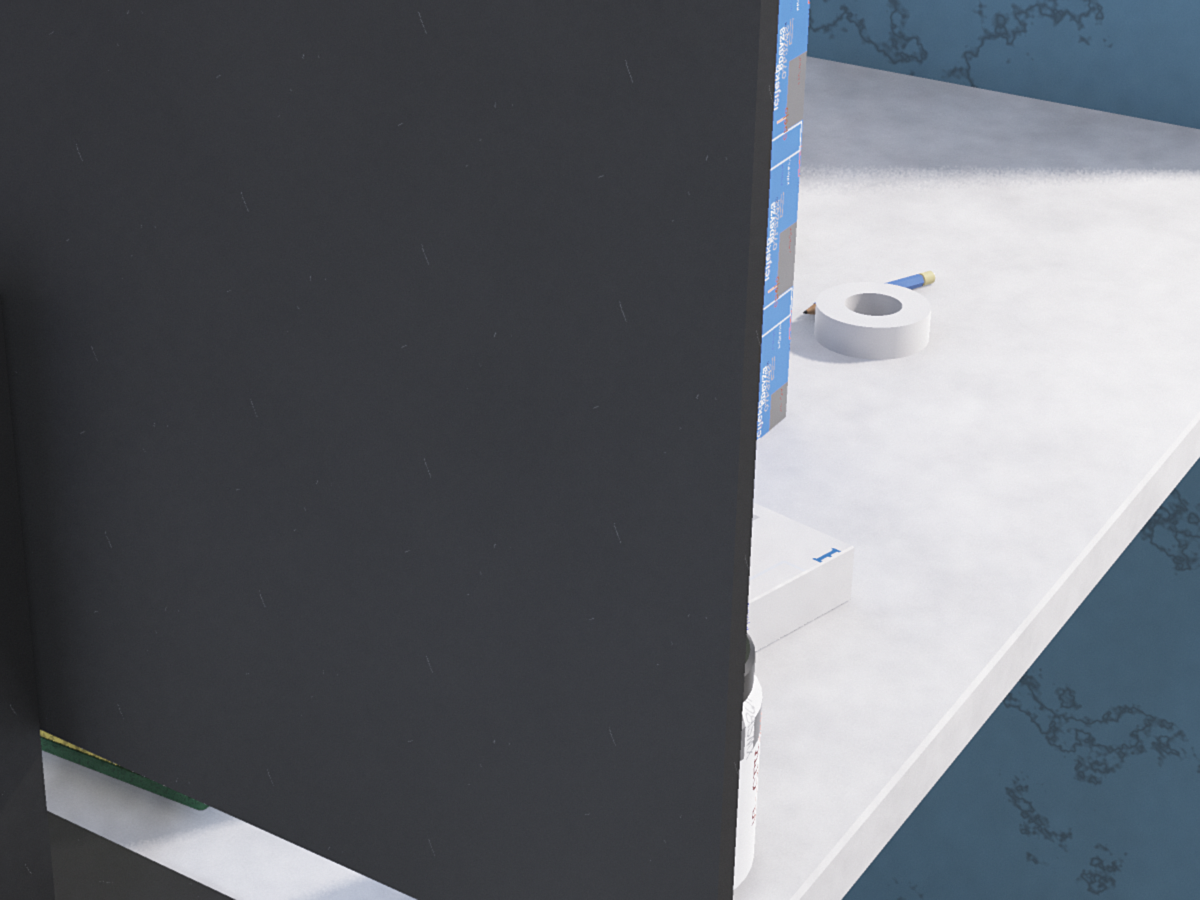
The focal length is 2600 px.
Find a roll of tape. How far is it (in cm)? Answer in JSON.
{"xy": [872, 320], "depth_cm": 140.6}
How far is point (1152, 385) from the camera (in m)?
1.38
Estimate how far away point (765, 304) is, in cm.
128.0
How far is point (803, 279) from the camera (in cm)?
150.4
